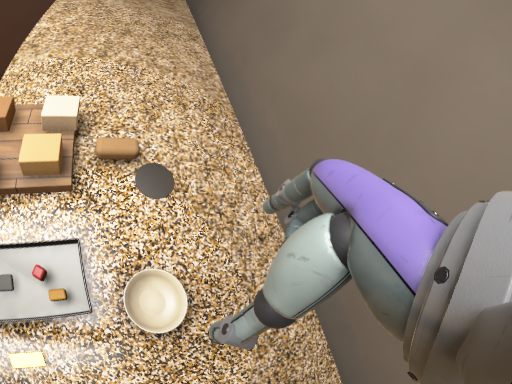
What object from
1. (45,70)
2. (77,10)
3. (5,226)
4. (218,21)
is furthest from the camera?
(218,21)

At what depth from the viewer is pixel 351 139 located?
0.610 meters

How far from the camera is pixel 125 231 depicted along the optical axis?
0.431 metres

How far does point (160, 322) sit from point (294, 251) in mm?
411

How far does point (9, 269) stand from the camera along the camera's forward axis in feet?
0.786

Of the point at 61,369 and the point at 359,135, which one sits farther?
the point at 359,135

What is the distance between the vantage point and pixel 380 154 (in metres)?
0.548

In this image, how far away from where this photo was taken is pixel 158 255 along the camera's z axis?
0.451m

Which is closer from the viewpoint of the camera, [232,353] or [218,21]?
[232,353]

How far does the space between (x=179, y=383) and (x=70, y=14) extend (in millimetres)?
1351

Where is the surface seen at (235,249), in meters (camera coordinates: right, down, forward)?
(-0.051, 0.142, 0.571)

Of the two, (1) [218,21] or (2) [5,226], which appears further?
(1) [218,21]

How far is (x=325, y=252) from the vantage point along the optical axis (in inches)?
3.03

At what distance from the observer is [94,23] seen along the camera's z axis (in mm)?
651

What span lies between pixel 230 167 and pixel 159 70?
0.465 meters

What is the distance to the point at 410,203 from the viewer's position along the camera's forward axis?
6.7 centimetres

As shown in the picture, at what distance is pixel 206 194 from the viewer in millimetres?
603

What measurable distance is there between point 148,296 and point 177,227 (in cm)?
17.2

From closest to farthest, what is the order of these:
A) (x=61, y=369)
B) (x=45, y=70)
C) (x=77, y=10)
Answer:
(x=61, y=369)
(x=45, y=70)
(x=77, y=10)

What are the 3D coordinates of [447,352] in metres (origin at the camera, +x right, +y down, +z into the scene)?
(0.037, 0.031, 0.027)

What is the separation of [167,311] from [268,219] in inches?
15.37

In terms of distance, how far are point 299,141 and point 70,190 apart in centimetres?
66.2

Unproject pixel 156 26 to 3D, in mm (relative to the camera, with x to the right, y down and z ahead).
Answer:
(-487, -810, 884)
